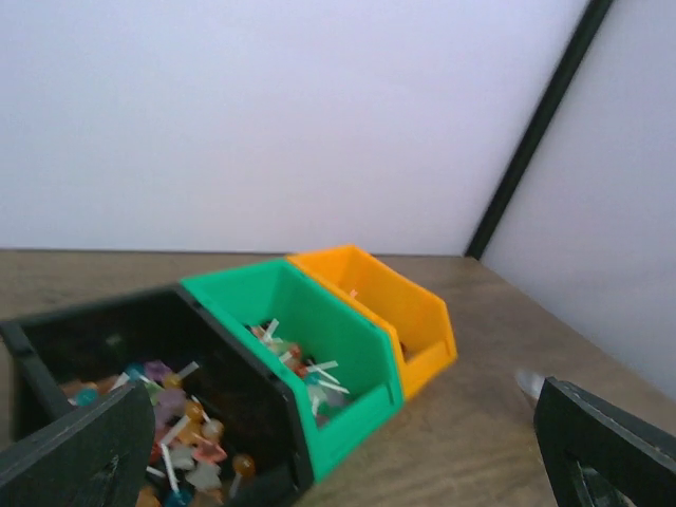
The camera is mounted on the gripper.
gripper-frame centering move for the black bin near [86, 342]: 18.3 centimeters left / 10.6 centimeters down
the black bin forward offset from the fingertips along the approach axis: 16.7 centimeters
